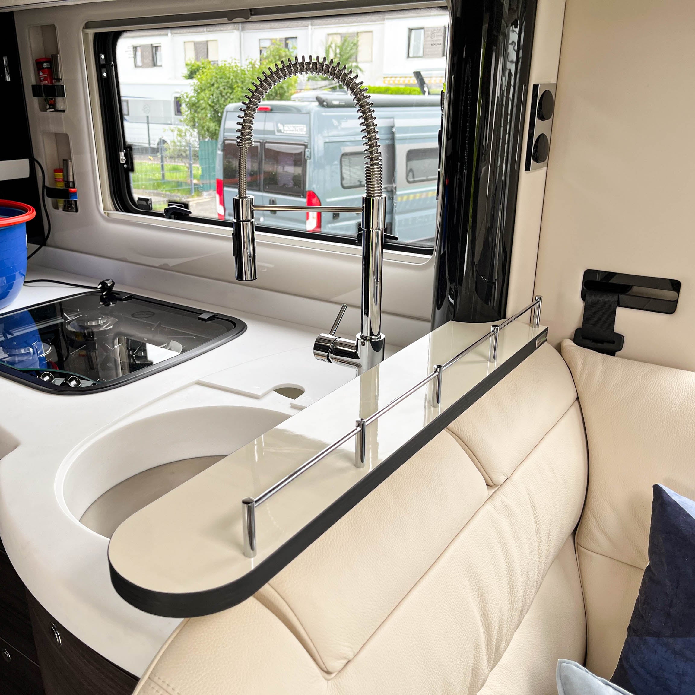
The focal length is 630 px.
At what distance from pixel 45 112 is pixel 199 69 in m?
0.55

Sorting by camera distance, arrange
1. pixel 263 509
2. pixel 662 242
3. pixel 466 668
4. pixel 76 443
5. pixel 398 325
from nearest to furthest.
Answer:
pixel 263 509 → pixel 466 668 → pixel 76 443 → pixel 662 242 → pixel 398 325

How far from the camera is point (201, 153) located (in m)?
2.06

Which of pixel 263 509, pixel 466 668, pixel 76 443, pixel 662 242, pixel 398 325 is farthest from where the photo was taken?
pixel 398 325

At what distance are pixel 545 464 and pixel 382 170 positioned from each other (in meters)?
0.60

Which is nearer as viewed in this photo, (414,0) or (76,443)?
(76,443)

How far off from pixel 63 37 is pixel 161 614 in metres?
1.98

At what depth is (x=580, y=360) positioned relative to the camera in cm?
138

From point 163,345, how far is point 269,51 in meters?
0.94

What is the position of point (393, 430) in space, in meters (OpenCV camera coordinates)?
(0.07, 0.12, 0.91)

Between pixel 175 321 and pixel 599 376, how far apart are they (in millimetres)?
1089

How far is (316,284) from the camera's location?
5.58 feet

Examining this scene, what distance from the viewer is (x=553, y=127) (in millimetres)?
1373

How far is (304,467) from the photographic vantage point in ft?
2.22

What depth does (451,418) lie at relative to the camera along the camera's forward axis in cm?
100

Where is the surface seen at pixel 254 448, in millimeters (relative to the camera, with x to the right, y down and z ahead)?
(-125, 135, 846)

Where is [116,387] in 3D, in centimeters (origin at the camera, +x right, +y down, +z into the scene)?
(-49, 8, 132)

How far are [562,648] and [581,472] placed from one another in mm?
330

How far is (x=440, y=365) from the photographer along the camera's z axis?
100cm

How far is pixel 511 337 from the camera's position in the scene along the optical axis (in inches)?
52.1

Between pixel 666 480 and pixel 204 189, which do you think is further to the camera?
pixel 204 189

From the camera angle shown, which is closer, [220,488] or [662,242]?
[220,488]

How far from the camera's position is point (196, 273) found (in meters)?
1.94
